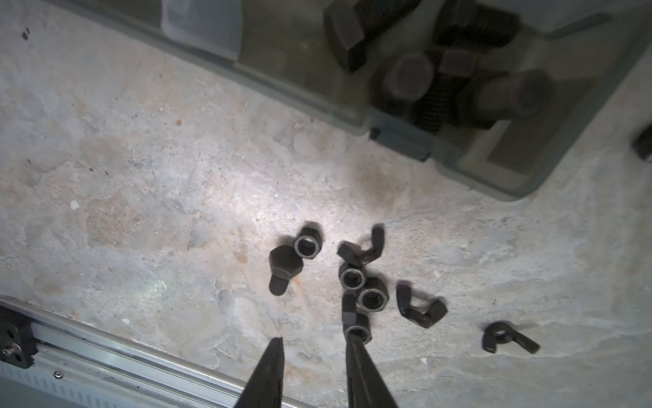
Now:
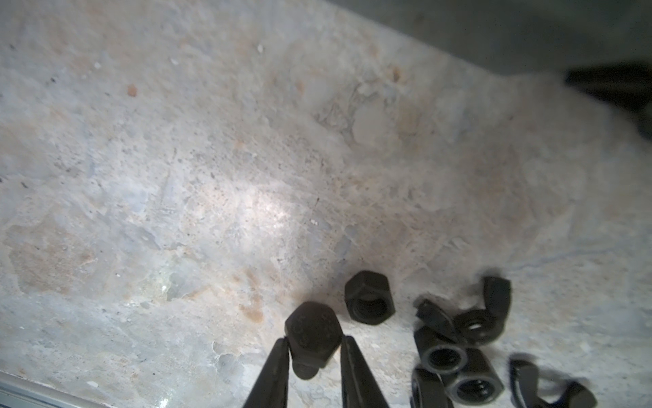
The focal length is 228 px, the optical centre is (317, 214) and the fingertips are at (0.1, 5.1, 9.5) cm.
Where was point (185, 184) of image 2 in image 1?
[204, 173]
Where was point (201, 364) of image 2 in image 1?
[206, 299]
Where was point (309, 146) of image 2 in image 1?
[272, 153]
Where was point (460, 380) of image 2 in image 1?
[363, 292]
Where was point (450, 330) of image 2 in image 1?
[354, 260]
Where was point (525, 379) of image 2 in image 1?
[403, 295]
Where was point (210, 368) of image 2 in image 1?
[212, 302]
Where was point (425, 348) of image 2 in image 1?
[341, 272]
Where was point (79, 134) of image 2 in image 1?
[146, 144]
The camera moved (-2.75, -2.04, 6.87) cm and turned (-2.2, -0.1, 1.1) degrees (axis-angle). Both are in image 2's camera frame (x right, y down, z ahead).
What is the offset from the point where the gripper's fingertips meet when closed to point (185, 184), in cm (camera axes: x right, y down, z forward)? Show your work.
Same point in image 1: (204, 173)
Lens distortion: small
Corrected for the turn = (204, 173) rotated by (2.2, 0.1, -1.1) degrees = (203, 166)
Disparity in x = 203 - 185 = 18 px
Pixels from centre = 203 - 317 = -114 px
Depth = (focal length * move right - pixels from centre * move ahead) / disparity = (228 * (-2.75) - (-114) * 6.87) / 18 = (-627 - (-783.18)) / 18 = 156.18 / 18 = 8.7 cm
Right of the camera = (x - centre x) * depth / focal length = (185 - 317) * 8.7 / 228 = -5.0 cm
Down from the camera = (y - centre y) * depth / focal length = (184 - 214) * 8.7 / 228 = -1.1 cm
From the fingertips = (right, down, depth) - fingertips = (-5.0, -1.1, 8.7) - (0.1, 5.1, 9.5) = (-5.1, -6.2, -0.8) cm
Is that point where the fingertips would close? no
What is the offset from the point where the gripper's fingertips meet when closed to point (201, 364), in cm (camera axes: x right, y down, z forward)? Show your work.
Same point in image 1: (206, 299)
Lens distortion: small
Corrected for the turn = (206, 299) rotated by (2.2, 0.1, -1.1) degrees = (210, 291)
Disparity in y = 291 - 364 = -73 px
Pixels from centre = 291 - 214 = 77 px
Depth = (focal length * move down - pixels from centre * move ahead) / disparity = (228 * (-2.04) - 77 * 6.87) / (-73) = (-465.12 - 528.99) / (-73) = -994.11 / (-73) = 13.6 cm
Right of the camera ≈ -6.9 cm
Down from the camera ≈ 8.3 cm
From the fingertips = (right, down, depth) - fingertips = (-6.9, 8.3, 13.6) - (0.1, 5.1, 9.5) = (-7.0, 3.2, 4.1) cm
Is that point where the fingertips would close? no
